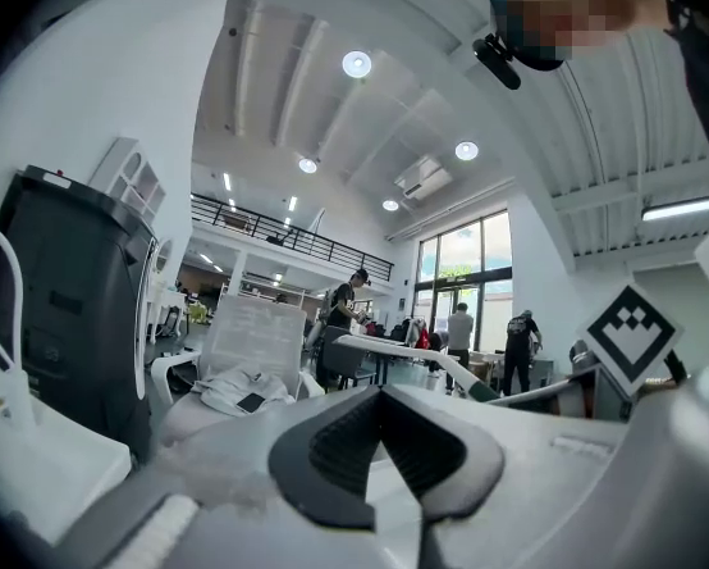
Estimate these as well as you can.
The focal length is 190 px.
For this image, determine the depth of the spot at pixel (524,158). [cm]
Somewhere near 106.2 cm.

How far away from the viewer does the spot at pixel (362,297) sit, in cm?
It's 739.0 cm away.

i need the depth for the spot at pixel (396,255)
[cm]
Estimated at 709.8 cm.

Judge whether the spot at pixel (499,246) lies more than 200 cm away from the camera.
Yes

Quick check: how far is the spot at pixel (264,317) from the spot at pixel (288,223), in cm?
About 605.1 cm.

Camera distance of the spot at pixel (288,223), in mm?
Roughly 6248 mm.

